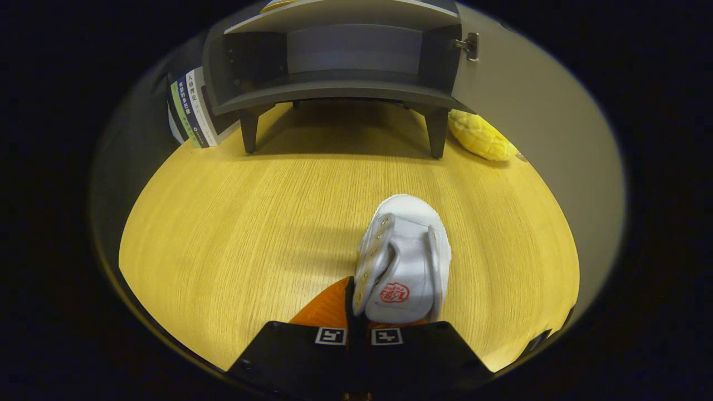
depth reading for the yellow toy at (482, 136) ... 259mm
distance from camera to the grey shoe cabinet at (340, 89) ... 175mm
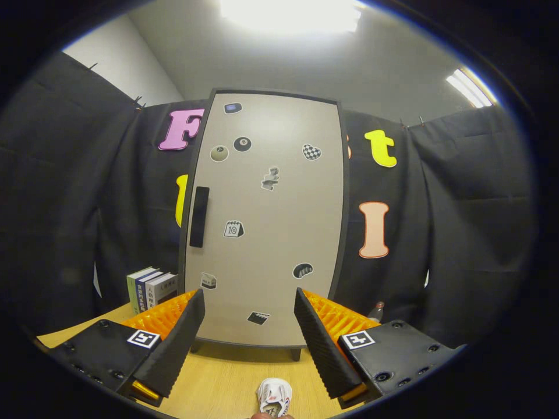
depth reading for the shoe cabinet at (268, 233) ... 416mm
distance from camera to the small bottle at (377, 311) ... 580mm
